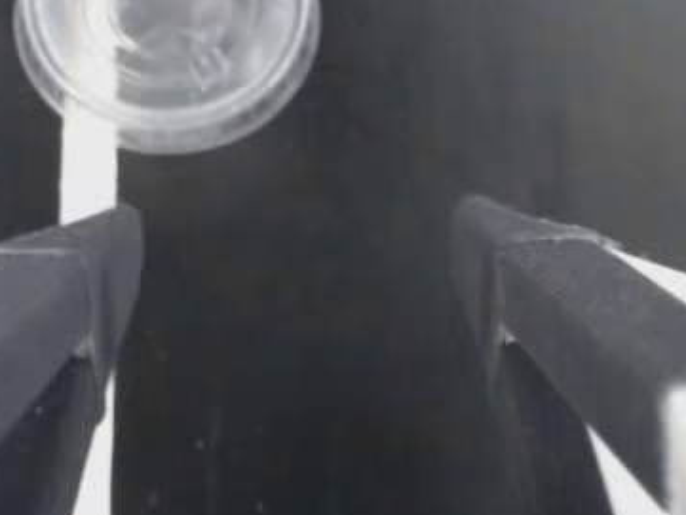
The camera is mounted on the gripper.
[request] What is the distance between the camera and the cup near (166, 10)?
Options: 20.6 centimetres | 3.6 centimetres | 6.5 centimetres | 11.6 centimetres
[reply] 20.6 centimetres
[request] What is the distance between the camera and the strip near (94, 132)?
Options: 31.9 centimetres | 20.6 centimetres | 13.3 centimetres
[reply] 20.6 centimetres
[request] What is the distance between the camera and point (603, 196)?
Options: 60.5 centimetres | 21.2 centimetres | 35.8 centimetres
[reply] 21.2 centimetres
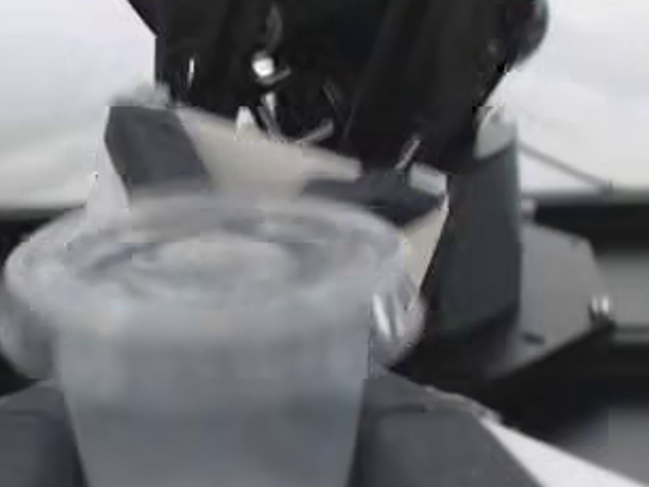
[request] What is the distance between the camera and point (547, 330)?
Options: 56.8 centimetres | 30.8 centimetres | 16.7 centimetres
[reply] 56.8 centimetres
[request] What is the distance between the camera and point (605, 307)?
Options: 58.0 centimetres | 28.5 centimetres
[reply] 58.0 centimetres
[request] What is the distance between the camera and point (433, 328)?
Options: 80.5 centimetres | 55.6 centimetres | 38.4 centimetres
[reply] 55.6 centimetres
